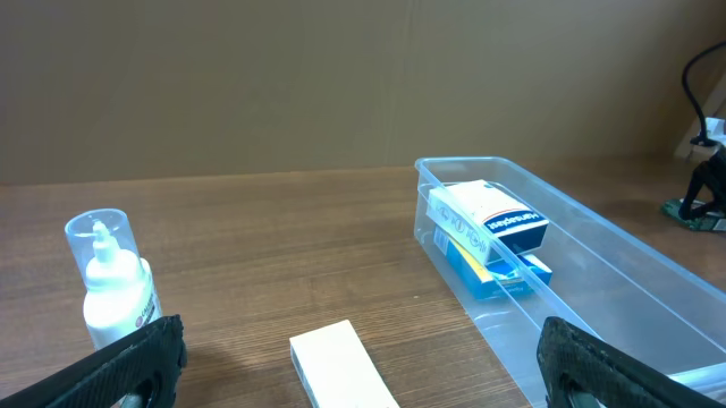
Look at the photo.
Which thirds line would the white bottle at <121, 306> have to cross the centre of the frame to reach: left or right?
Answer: right
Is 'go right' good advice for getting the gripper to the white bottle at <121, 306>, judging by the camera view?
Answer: no
